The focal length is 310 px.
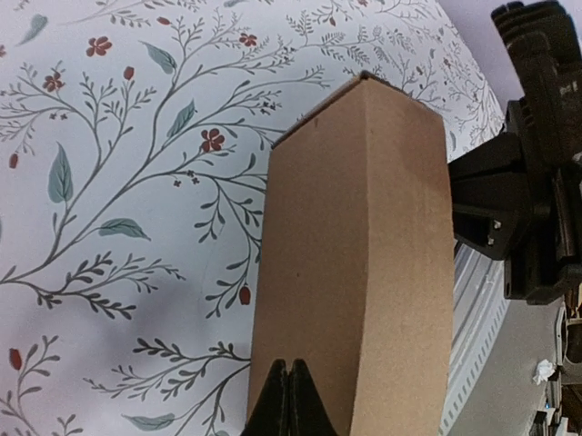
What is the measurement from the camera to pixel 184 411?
139 mm

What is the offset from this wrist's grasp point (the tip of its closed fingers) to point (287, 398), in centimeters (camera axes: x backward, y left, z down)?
(2.0, 0.0, -0.4)

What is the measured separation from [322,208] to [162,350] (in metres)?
0.108

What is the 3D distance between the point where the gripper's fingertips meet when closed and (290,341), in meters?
0.039

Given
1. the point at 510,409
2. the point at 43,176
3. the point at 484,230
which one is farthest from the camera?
the point at 510,409

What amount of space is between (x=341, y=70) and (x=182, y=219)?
0.181 m

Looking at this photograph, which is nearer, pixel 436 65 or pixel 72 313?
pixel 72 313

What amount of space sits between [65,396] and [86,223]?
0.298 feet

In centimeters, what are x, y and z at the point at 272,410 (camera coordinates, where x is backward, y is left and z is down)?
(-6.5, 0.4, 4.7)

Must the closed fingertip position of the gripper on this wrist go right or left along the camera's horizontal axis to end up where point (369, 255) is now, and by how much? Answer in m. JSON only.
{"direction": "right", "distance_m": 0.027}

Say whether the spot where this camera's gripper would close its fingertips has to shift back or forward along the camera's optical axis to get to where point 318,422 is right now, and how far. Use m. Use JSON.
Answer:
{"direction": "back", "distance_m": 0.033}

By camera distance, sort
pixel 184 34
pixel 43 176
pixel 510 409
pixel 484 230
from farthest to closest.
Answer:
pixel 510 409
pixel 184 34
pixel 484 230
pixel 43 176

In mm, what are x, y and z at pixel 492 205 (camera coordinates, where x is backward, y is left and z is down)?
(-118, -91, -4)

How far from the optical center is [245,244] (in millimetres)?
175

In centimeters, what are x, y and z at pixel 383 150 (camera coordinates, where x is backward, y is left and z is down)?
(-11.3, -3.6, -2.4)

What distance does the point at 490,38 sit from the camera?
0.421 m

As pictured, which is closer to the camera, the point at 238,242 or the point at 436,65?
the point at 238,242

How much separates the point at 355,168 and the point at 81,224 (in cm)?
13.2

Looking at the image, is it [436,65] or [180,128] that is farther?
[436,65]

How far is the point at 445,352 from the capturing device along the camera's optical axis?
108 millimetres

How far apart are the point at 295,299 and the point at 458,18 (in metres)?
0.583

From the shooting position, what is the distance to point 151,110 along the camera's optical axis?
0.159 m

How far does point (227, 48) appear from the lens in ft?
0.623

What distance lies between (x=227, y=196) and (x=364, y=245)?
95 millimetres

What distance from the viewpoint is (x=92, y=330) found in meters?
0.125

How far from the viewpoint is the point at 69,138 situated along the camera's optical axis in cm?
13.3

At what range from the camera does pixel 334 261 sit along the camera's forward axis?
0.383ft
